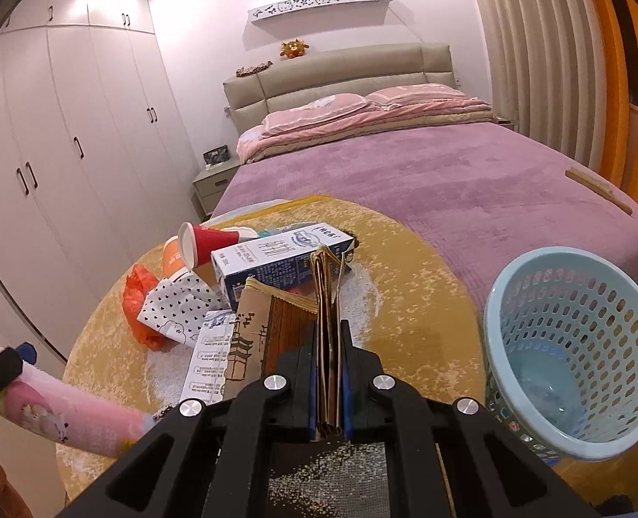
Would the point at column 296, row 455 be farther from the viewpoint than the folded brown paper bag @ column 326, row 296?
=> Yep
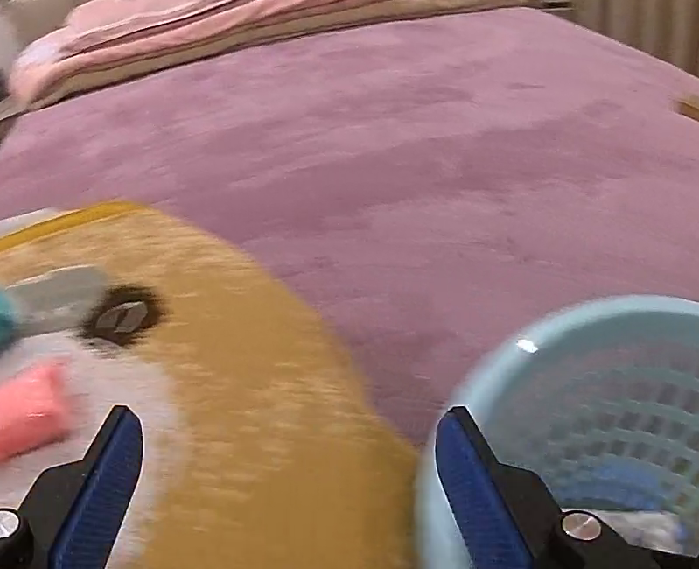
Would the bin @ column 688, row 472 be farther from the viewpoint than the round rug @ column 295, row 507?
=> Yep
